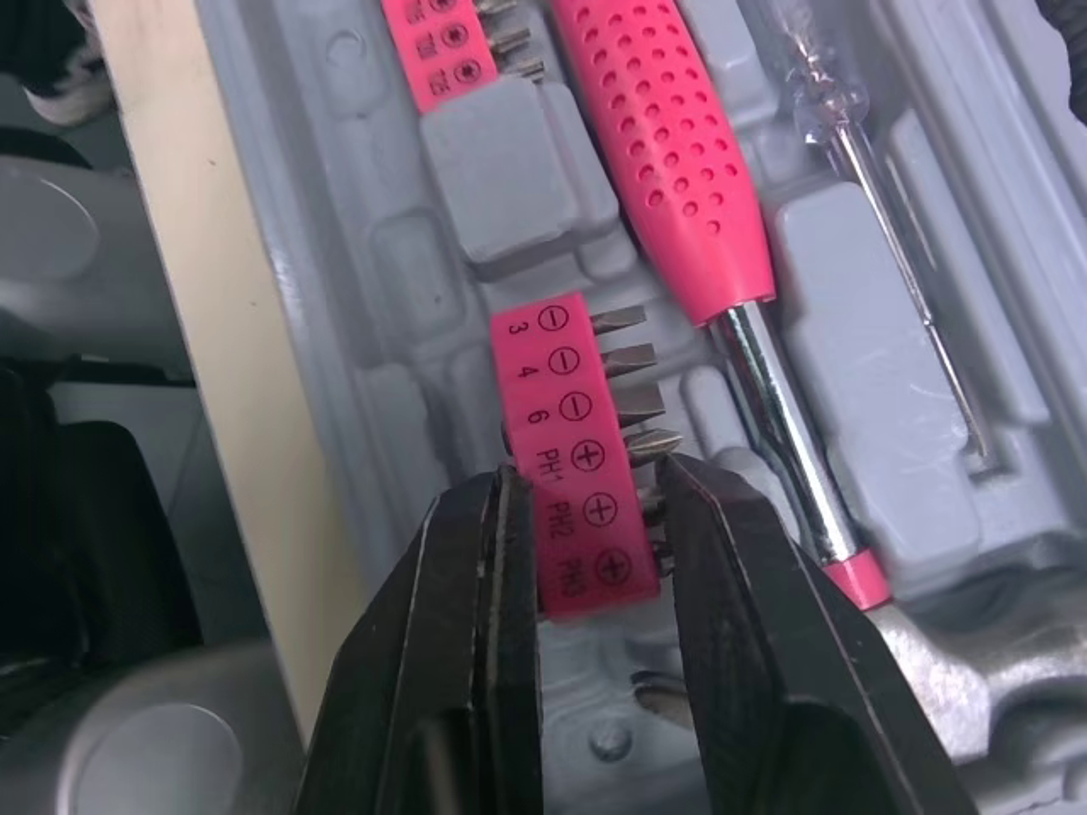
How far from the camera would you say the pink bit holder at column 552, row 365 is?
Approx. 102 mm.
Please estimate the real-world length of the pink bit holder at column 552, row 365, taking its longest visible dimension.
Approx. 48 mm.
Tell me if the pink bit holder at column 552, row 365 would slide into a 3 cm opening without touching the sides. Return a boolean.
True
